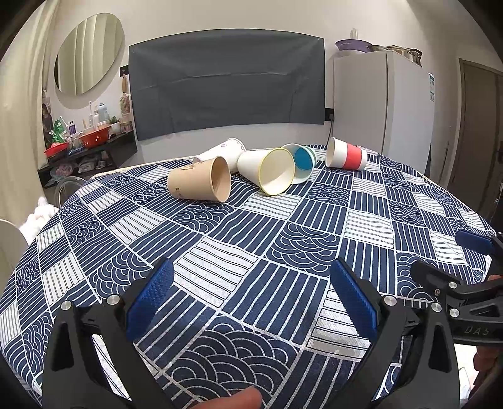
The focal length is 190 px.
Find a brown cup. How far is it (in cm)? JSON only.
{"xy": [201, 180], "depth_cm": 25.8}
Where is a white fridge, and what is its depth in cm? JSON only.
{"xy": [383, 103], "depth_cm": 66.3}
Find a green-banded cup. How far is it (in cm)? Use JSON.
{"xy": [302, 164], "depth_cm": 33.7}
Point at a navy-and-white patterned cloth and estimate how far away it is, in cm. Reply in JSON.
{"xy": [251, 236], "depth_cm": 22.8}
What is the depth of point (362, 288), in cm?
7.6
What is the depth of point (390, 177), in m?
0.377
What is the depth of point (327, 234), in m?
0.223
